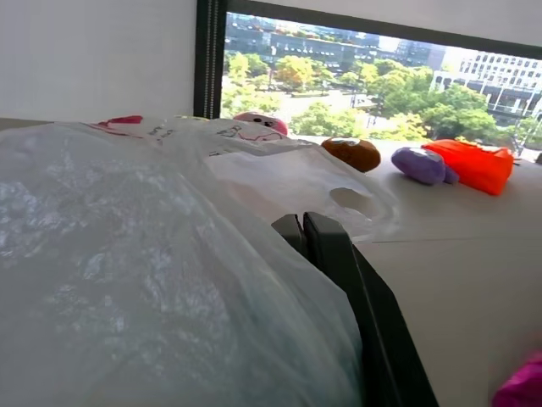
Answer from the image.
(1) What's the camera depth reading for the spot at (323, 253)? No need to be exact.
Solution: Estimated at 7 cm.
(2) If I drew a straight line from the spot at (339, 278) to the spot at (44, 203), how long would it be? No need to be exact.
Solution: That's roughly 8 cm.
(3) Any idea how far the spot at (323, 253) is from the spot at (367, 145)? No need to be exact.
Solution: About 45 cm apart.
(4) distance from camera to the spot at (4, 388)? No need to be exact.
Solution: Looks like 7 cm.
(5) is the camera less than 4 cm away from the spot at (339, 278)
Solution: nope
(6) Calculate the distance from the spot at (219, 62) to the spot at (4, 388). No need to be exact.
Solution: About 75 cm apart.
